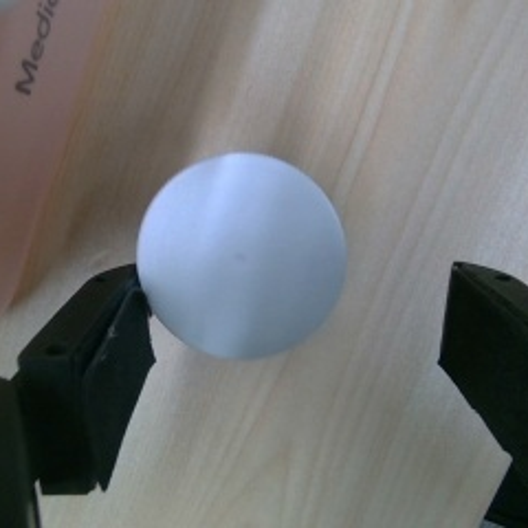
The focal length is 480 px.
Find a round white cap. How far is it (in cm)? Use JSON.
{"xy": [240, 251], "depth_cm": 9.2}
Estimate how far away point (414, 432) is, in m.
0.158
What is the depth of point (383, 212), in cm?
14.6
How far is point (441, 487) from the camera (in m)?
0.161
